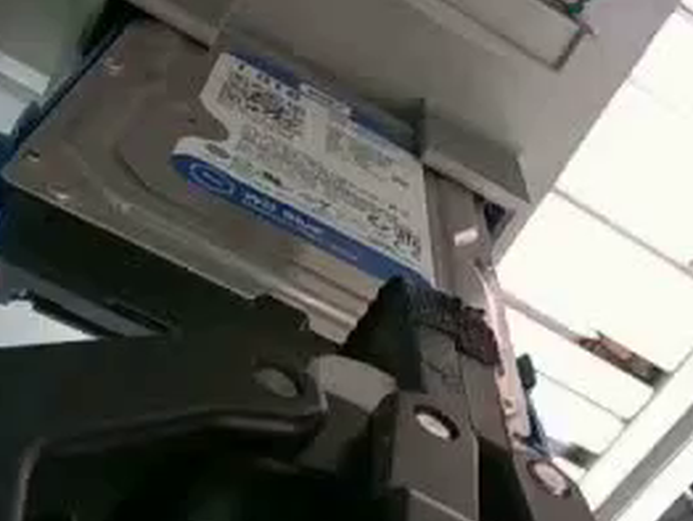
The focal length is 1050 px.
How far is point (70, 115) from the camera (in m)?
0.195
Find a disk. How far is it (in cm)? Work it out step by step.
Pixel: (279, 181)
Edge pixels: (70, 90), (438, 258)
Size in the image = √((438 - 70)² + (258 - 90)²) = 405 px
Real size ≈ 8.3 cm
Distance from the camera = focal length · real size / size in the image = 1050 · 8.3 / 405 = 21.5 cm
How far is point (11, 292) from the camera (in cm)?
17.6
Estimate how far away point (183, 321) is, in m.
0.179
